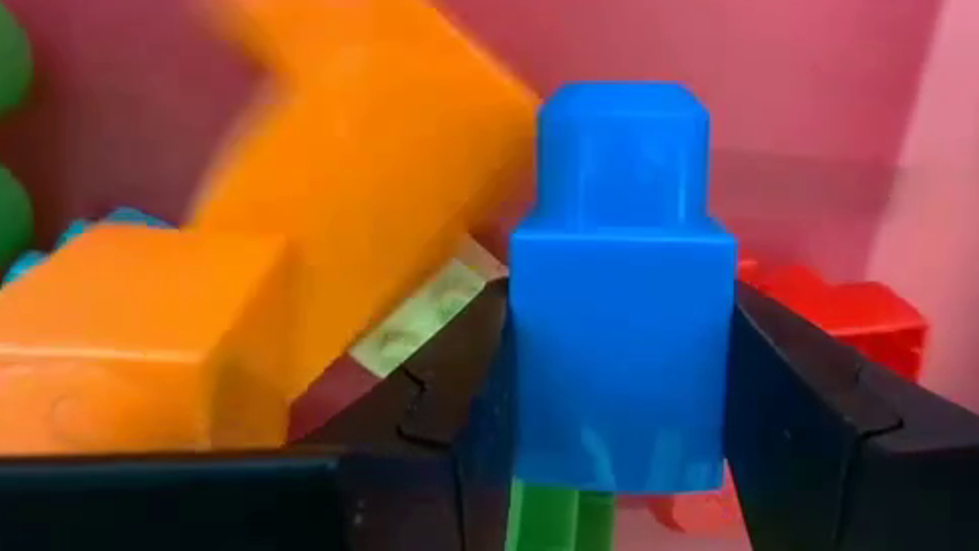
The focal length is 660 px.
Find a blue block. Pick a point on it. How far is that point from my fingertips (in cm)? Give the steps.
Where the fingertips would meet: at (625, 317), depth ≈ 10.9 cm
Blue block: at (620, 246), depth ≈ 8.6 cm
Ahead = object depth - fingertip depth = 8.6 - 10.9 = -2.3 cm
Right of the fingertips ≈ -0.3 cm
Down from the fingertips ≈ -1.3 cm
Distance = √(ahead² + right² + down²) = √((-2.3)² + (-0.3)² + (-1.3)²) = 2.7 cm
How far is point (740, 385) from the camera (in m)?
0.086
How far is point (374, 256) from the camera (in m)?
0.110
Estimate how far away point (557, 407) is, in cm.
8.9
